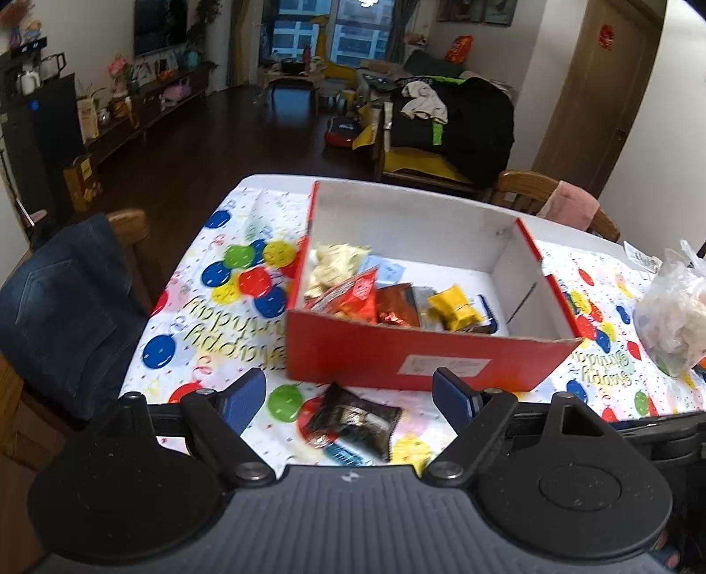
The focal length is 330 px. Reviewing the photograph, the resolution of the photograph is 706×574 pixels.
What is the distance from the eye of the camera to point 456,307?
1.195ft

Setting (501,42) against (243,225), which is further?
(501,42)

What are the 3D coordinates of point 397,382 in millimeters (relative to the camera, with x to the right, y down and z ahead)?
(46, 85, 310)

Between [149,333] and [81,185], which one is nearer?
[149,333]

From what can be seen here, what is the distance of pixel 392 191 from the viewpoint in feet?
1.303

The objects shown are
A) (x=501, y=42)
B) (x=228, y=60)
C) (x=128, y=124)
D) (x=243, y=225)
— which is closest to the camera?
(x=243, y=225)

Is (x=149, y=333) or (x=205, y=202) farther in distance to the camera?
(x=205, y=202)

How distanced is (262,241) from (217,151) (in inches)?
89.79

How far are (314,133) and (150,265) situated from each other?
8.421 ft

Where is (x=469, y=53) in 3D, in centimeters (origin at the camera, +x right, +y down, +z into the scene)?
(110.6, -222.2, 229.8)

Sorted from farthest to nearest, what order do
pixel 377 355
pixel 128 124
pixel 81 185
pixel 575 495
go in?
pixel 128 124
pixel 81 185
pixel 377 355
pixel 575 495

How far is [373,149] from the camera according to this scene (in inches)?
81.38

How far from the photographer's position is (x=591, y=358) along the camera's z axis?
0.387 meters

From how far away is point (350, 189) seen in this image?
39.5 centimetres

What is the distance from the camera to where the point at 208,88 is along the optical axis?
11.429 ft

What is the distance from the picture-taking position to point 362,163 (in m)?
2.352

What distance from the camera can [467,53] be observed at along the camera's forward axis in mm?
2322

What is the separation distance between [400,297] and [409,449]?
0.505 feet

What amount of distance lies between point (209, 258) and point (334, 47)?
4.791 meters

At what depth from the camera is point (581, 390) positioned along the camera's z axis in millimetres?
346

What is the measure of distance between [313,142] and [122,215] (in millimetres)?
2390

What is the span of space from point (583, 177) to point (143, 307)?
2.965m

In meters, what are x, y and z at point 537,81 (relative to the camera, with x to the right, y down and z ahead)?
(1.223, -1.381, 1.557)
